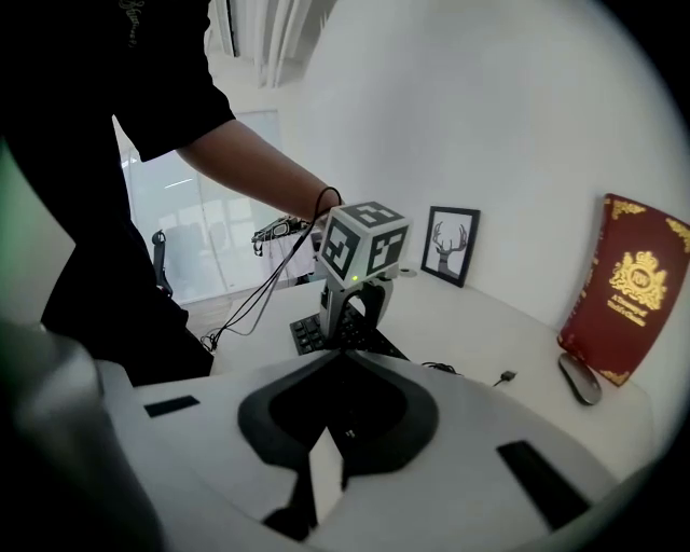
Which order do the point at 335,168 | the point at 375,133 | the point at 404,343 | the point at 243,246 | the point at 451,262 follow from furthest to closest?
the point at 243,246 > the point at 335,168 > the point at 375,133 > the point at 451,262 > the point at 404,343

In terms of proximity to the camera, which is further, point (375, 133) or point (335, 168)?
point (335, 168)

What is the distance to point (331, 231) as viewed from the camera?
0.550ft

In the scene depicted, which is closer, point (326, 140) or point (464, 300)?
point (464, 300)

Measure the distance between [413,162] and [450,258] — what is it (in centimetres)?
33.4

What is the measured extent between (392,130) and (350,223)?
60.5 centimetres

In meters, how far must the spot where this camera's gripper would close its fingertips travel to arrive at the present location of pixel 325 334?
0.138

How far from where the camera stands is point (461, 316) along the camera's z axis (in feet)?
0.940

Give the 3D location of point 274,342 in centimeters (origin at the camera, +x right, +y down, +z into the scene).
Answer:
(-12.7, 12.2, 26.4)

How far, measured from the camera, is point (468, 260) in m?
0.360

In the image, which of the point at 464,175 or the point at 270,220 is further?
the point at 270,220

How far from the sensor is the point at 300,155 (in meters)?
1.385

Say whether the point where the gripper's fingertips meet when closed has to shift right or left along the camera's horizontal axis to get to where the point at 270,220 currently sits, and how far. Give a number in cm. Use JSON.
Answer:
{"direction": "left", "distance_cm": 99.2}

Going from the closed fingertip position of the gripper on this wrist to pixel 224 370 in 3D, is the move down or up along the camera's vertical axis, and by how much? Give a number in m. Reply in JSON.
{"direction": "down", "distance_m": 0.101}

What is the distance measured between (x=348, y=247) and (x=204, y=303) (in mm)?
2634

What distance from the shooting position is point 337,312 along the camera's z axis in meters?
0.216

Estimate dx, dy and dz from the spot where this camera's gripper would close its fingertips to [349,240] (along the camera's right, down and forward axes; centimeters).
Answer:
(1.1, -8.4, 4.3)

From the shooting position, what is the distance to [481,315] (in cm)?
27.8

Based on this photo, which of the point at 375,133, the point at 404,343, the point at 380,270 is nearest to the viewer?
the point at 380,270

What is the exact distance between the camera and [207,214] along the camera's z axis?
165.9 cm

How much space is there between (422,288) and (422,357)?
0.225 metres

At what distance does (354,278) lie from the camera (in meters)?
0.166

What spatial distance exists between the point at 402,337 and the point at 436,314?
105 millimetres

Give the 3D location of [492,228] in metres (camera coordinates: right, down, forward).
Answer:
(0.345, -0.108, 0.300)

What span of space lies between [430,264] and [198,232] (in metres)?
2.548

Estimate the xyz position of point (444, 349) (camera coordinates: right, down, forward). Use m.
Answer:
(0.157, 0.121, 0.222)

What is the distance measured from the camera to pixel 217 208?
1.690 m
